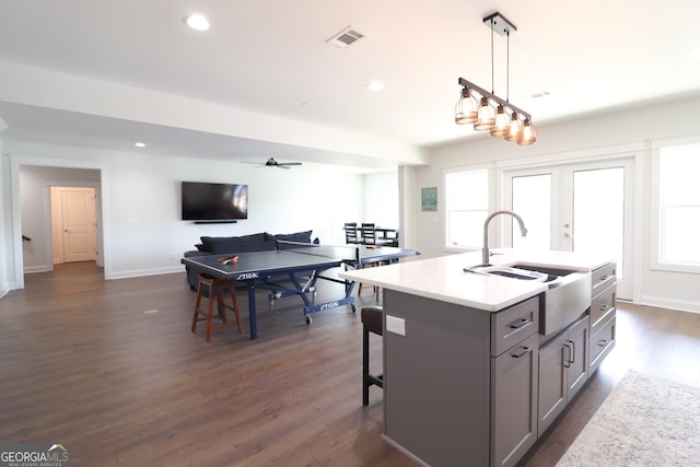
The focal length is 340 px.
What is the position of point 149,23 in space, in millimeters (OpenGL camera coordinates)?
(-1418, 1484, -2400)

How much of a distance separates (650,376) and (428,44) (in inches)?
122

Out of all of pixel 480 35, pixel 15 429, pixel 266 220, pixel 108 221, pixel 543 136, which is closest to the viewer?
pixel 15 429

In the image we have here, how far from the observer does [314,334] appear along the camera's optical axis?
11.9ft

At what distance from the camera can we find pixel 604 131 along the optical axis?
15.3ft

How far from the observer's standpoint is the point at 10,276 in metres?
5.86

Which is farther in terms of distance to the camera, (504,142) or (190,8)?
(504,142)

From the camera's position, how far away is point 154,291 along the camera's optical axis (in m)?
5.66

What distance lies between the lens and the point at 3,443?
6.24 ft

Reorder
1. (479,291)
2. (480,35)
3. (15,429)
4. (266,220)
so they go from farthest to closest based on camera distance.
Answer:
1. (266,220)
2. (480,35)
3. (15,429)
4. (479,291)

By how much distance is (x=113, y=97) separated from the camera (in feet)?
11.2

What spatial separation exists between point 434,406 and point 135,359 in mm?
2707

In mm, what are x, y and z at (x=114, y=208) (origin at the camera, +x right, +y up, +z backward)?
(-4806, 513, -6926)

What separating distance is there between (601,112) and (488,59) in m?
2.63

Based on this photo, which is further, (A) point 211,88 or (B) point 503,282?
(A) point 211,88

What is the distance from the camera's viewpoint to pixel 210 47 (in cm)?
275

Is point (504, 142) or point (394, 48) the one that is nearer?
point (394, 48)

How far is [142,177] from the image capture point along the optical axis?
7.27 m

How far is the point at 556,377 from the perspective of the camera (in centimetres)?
188

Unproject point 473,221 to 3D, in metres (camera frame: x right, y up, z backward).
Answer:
(2.34, 0.23, -6.46)

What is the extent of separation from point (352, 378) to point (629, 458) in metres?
1.66

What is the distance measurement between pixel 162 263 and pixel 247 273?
215 inches

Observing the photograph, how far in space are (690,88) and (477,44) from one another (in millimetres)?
2894
